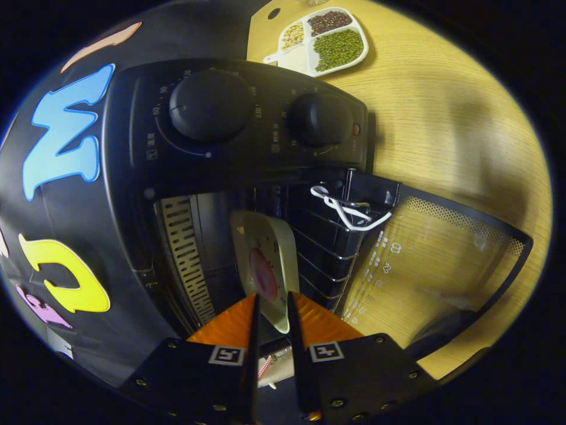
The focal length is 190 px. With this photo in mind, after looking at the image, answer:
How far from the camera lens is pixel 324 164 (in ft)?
0.382

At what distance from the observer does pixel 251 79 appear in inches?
2.81

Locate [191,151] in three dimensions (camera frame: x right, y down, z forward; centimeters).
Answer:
(-3.9, -3.1, 7.2)

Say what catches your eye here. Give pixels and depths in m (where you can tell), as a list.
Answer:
- pale wood-grain worktop (455, 118)
- cream ceramic plate (266, 262)
- black metal electric oven (243, 147): 0.084 m
- tinted glass door (420, 260)

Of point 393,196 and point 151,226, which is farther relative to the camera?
point 393,196

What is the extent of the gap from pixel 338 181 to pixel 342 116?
0.055 m

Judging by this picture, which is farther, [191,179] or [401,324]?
[401,324]

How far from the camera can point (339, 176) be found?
0.130m

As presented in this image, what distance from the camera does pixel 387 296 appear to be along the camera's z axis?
0.438 feet

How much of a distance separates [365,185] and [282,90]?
8.8cm

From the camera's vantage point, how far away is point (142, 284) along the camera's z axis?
0.251 ft

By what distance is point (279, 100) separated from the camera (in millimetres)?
83

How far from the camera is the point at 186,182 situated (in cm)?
7.6

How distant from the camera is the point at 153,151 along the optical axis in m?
0.062

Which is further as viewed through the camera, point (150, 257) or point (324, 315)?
point (324, 315)

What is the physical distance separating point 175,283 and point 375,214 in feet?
0.436

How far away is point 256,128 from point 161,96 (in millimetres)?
50

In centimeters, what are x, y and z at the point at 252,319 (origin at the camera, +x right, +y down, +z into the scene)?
(-1.8, 7.5, 9.9)
